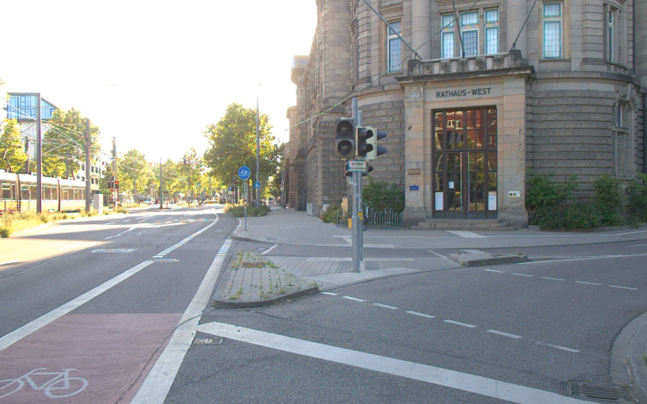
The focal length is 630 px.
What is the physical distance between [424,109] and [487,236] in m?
7.49

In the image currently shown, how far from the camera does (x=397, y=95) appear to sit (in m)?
32.2

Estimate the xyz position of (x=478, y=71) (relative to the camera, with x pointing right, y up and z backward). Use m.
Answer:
(7.17, 5.77, -29.08)

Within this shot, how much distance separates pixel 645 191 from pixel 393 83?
13.3 metres

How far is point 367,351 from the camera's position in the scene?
6561mm

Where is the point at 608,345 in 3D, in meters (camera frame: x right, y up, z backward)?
(3.14, -1.51, -6.96)

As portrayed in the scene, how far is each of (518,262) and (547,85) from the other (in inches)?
672

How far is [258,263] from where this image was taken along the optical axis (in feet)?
46.0

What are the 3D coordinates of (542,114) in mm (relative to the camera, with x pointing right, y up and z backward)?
(10294, 3927, -29583)

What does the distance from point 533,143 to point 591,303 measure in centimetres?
2134

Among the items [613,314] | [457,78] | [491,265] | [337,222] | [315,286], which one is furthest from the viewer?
[337,222]

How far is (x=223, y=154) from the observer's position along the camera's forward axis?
69.7m

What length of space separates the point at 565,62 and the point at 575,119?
8.94 ft

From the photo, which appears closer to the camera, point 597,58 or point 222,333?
point 222,333

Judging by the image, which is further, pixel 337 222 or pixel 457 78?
pixel 337 222

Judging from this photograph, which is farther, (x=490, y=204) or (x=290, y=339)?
(x=490, y=204)

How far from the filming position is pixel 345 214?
105 ft

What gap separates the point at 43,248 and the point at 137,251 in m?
3.19

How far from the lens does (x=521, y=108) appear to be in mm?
28443

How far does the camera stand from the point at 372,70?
33.6 metres

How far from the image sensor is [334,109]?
1562 inches

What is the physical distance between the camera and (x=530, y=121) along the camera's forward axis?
29268 millimetres

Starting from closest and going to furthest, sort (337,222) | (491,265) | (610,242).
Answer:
(491,265) < (610,242) < (337,222)
